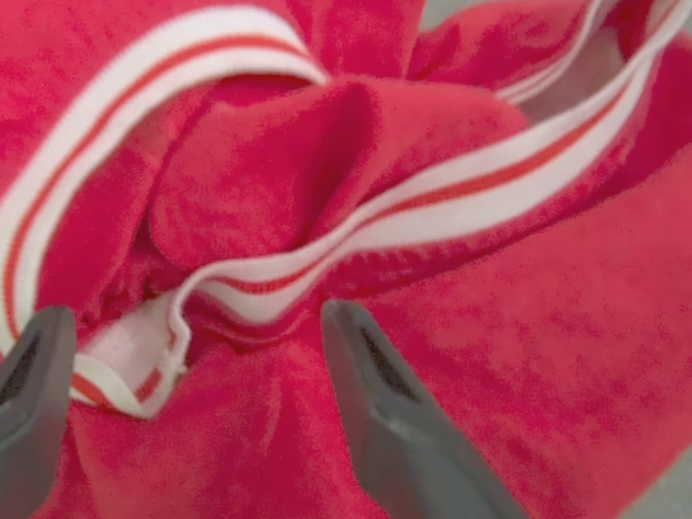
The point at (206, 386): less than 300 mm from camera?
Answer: yep
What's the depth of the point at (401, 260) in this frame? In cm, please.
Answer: approx. 16 cm
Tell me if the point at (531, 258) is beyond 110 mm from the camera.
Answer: yep
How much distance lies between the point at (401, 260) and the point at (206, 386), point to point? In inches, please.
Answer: approx. 2 in
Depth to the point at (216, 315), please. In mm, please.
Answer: approx. 142 mm
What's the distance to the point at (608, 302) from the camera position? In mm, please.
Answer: approx. 169 mm
